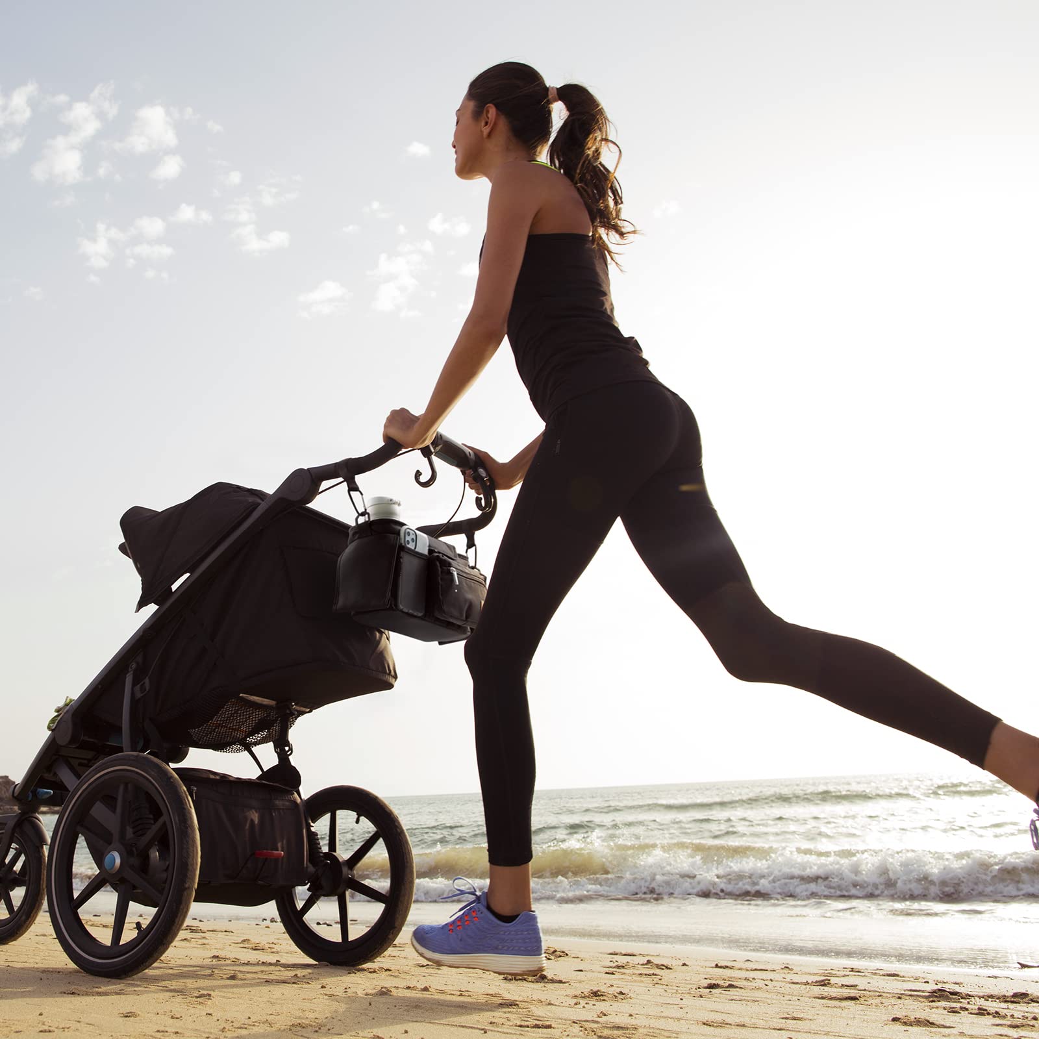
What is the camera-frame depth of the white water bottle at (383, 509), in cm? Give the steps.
Opposite edges: (366, 508), (400, 508)
Actual size across the view ≈ 8.3 cm
Size in pixels = 400 - 366 = 34 px
Focal length ≈ 950 px
Distance from the camera = focal length * actual size / size in pixels = 950 * 8.3 / 34 = 231.9 cm
